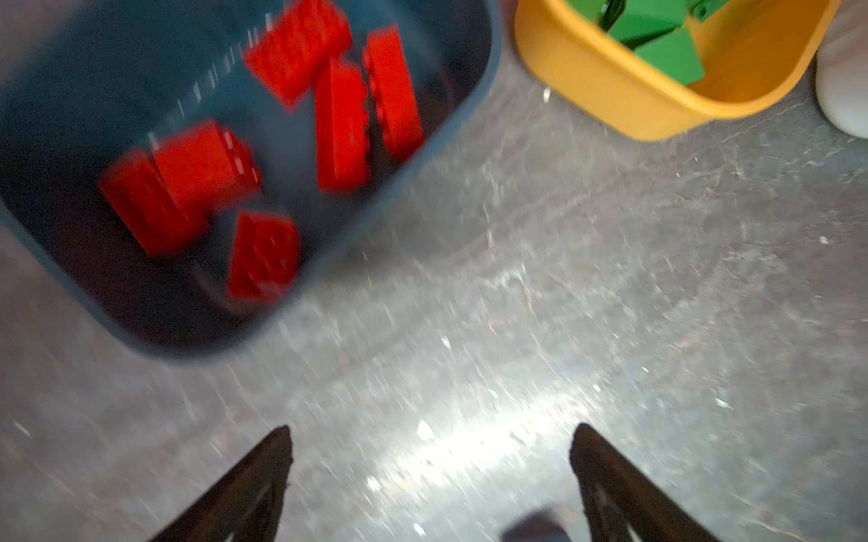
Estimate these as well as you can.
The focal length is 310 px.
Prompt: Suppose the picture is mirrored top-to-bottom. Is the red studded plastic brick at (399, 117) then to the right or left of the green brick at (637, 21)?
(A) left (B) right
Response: (A)

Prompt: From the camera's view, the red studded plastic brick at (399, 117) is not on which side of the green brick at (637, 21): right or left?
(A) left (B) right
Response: (B)

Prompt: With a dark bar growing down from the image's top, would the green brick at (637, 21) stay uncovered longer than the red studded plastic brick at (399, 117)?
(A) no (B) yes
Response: (A)

